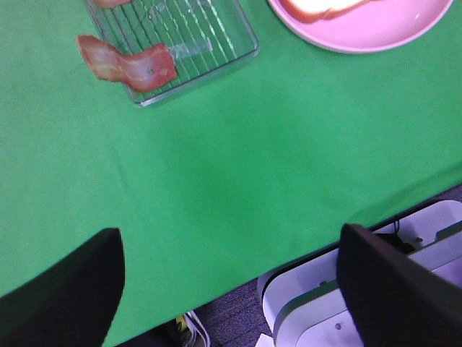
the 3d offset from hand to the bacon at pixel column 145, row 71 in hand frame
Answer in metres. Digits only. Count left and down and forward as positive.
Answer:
0.085, -0.023, 0.284
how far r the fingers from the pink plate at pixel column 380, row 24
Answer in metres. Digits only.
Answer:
0.360
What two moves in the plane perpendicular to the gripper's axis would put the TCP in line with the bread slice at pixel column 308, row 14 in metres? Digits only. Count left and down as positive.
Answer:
-0.086, -0.079
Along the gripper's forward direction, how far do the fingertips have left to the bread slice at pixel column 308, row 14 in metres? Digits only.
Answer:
0.295
